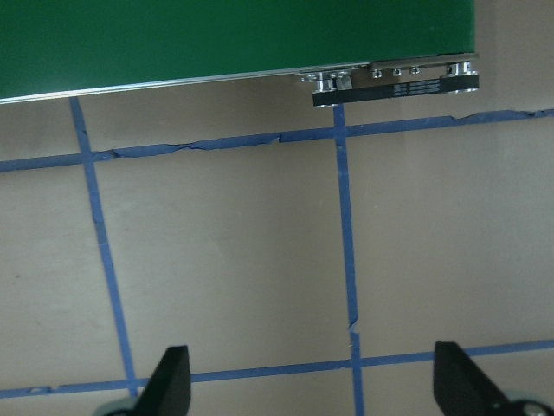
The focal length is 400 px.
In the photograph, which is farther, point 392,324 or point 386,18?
point 392,324

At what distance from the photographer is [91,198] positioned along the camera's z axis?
39.0 cm

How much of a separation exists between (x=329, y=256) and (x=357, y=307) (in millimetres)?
63

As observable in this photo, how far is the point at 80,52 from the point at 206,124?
118 millimetres

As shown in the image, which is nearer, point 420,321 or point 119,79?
point 119,79

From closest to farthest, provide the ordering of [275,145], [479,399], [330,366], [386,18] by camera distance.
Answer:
[479,399]
[386,18]
[275,145]
[330,366]

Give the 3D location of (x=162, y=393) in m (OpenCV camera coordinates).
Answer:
(-0.034, 0.053, 0.114)

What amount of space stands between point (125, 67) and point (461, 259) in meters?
0.352

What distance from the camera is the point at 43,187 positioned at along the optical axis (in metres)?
0.388

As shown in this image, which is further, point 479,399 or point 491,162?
point 491,162

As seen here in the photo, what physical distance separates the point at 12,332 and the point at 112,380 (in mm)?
115

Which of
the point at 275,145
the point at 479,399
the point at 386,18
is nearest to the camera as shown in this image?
the point at 479,399

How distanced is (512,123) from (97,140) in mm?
392

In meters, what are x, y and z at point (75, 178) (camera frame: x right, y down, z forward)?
(-0.198, -0.027, 0.386)

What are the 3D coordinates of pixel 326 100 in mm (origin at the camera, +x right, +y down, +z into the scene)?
(38, -88, 331)

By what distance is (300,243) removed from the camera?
1.313ft

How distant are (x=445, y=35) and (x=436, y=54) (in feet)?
0.044

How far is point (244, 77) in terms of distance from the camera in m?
0.302

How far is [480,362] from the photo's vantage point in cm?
42.6

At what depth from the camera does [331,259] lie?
404 mm

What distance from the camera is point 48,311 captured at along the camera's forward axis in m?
0.415

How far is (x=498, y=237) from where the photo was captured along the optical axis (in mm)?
398

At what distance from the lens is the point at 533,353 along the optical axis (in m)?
0.424
